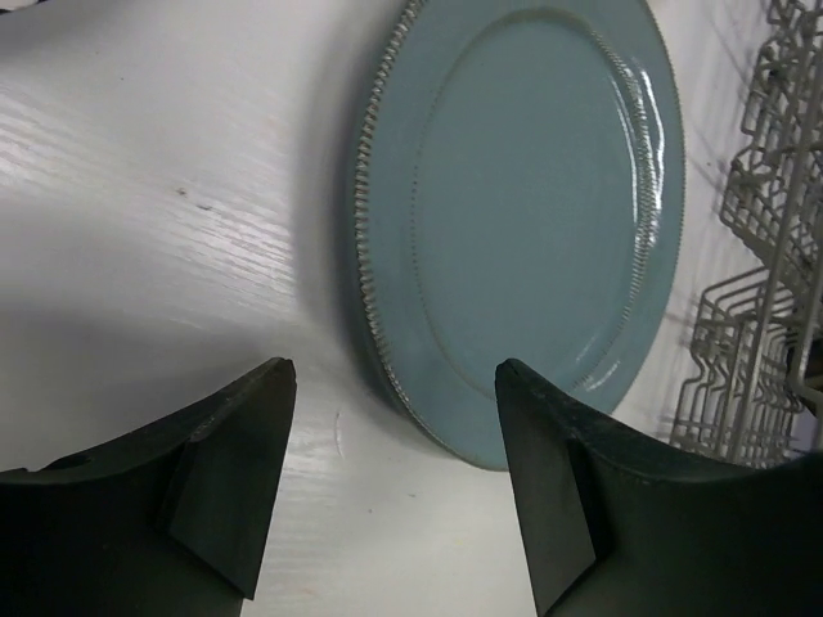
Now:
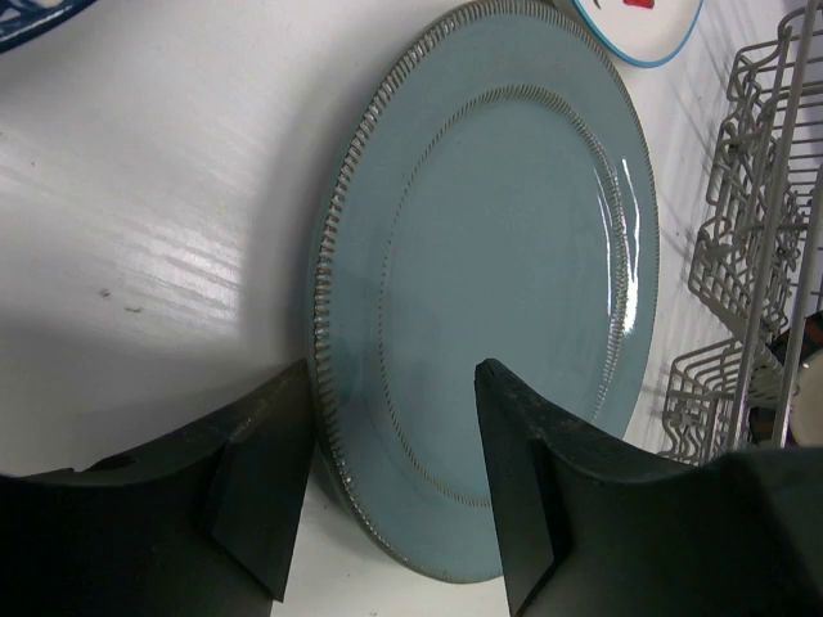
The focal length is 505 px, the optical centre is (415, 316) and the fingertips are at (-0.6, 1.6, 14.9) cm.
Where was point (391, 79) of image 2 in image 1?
[406, 17]
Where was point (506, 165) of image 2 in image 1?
[527, 87]
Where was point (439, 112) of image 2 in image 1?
[455, 40]
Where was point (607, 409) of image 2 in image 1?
[632, 332]
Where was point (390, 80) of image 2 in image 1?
[405, 19]
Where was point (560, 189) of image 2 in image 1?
[582, 112]
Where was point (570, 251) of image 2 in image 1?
[593, 174]
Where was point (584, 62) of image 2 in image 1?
out of view
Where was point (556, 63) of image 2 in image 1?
out of view
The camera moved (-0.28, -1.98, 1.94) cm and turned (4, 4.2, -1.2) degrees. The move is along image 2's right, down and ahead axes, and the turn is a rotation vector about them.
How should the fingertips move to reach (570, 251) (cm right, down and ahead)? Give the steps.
In image 1: (593, 174)
Lens distortion: small
Corrected for the turn = (593, 174) rotated by (-4, -4.2, 1.2) degrees = (552, 217)
Disparity in y = 217 - 251 = -34 px
Pixels from centre = 217 - 316 = -99 px
Depth = (focal length * move down - pixels from centre * move ahead) / disparity = (505 * (-1.98) - (-99) * 1.94) / (-34) = (-999.9 - (-192.06)) / (-34) = -807.84 / (-34) = 23.8 cm
Right of the camera = (x - centre x) * depth / focal length = (570 - 415) * 23.8 / 505 = 7.3 cm
Down from the camera = (y - centre y) * depth / focal length = (251 - 316) * 23.8 / 505 = -3.1 cm
From the fingertips = (right, down, depth) - fingertips = (7.3, -3.1, 23.8) - (-0.6, 1.6, 14.9) = (7.9, -4.7, 8.9) cm
Would closing now pinch that exact spot? no
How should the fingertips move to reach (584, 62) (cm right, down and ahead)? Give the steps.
In image 1: out of view, so can't triangulate
Depth by eye ≈ 20.9 cm
Right of the camera = (x - centre x) * depth / focal length = (584 - 415) * 20.9 / 505 = 7.0 cm
Down from the camera = (y - centre y) * depth / focal length = (62 - 316) * 20.9 / 505 = -10.5 cm
From the fingertips = (right, down, depth) - fingertips = (7.0, -10.5, 20.9) - (-0.6, 1.6, 14.9) = (7.6, -12.1, 6.0) cm
Would closing now pinch that exact spot? no
